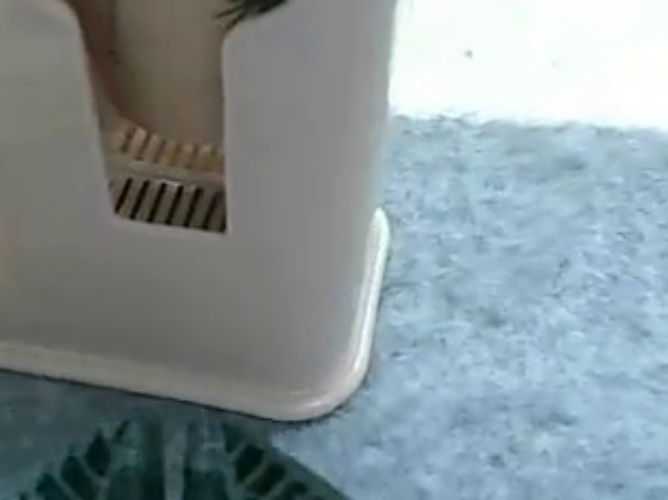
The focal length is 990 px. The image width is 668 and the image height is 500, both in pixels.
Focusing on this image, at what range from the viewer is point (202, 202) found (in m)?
0.18

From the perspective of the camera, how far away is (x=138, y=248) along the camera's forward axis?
0.19 metres

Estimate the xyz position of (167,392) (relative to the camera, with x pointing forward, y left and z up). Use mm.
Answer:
(222, 37, -32)

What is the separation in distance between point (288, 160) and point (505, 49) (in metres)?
0.17

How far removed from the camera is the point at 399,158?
0.920 feet

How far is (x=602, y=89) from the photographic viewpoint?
0.997 ft

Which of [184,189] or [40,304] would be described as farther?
[40,304]

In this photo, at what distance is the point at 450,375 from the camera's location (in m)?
0.23

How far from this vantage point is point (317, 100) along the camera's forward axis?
0.15 m

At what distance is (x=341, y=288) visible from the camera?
7.75 inches

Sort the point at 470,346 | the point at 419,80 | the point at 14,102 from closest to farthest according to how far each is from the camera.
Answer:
1. the point at 14,102
2. the point at 470,346
3. the point at 419,80

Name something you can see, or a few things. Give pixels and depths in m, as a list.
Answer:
- printed cup (160,3): 0.150 m

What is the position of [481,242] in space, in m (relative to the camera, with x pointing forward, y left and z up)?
(0.261, -0.037, 0.002)

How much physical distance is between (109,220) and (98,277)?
0.02m

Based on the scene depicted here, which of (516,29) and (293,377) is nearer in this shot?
(293,377)

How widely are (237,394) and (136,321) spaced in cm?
2.9

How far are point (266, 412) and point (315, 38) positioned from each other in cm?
10.1

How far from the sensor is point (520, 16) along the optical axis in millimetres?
327
